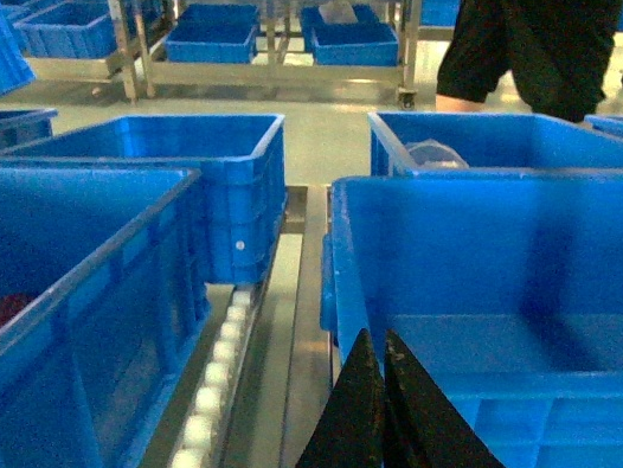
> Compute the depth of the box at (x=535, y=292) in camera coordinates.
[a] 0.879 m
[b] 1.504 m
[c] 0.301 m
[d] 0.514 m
d
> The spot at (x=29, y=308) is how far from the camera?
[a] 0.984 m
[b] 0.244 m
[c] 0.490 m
b
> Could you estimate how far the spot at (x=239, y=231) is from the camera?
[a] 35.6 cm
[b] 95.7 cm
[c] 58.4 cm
c
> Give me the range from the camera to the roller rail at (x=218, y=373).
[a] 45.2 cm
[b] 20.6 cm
a
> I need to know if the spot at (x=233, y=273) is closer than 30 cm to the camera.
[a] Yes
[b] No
b
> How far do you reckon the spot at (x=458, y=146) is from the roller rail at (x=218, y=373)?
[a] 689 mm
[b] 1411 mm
a
